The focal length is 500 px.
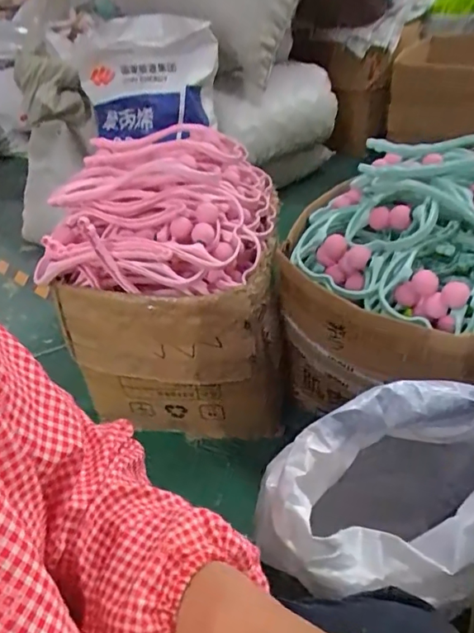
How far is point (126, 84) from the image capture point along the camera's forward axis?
1827 millimetres

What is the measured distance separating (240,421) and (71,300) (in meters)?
0.459

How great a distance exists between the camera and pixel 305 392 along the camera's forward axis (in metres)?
1.161

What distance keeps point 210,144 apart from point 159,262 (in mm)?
368

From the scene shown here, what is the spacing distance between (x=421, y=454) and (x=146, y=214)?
0.719m

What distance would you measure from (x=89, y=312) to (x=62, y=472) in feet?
2.407

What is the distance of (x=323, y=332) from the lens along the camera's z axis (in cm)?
96.3

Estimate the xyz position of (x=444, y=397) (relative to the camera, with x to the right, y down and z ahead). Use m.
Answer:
(0.273, 0.106, 0.656)

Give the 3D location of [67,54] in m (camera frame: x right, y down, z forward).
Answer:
(-0.656, -1.010, 1.930)

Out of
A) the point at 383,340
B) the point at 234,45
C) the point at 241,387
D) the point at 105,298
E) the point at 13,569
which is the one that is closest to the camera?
the point at 13,569

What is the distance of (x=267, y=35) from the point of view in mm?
2123

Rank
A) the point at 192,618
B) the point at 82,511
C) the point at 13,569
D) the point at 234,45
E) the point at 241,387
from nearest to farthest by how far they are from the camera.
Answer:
the point at 13,569
the point at 192,618
the point at 82,511
the point at 241,387
the point at 234,45

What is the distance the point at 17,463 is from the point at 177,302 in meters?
0.692

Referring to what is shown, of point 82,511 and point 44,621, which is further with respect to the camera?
point 82,511

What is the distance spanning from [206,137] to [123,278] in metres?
0.422

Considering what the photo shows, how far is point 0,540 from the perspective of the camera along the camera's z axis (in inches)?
8.07

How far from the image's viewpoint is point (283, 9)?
6.592ft

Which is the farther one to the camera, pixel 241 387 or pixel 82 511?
pixel 241 387

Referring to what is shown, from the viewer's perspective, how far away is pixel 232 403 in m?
1.104

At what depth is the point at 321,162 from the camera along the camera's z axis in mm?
2380

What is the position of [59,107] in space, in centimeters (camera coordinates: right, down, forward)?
(-69.1, -81.7, 194.9)

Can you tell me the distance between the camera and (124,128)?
186.9 cm

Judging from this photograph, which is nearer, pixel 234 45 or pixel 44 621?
pixel 44 621
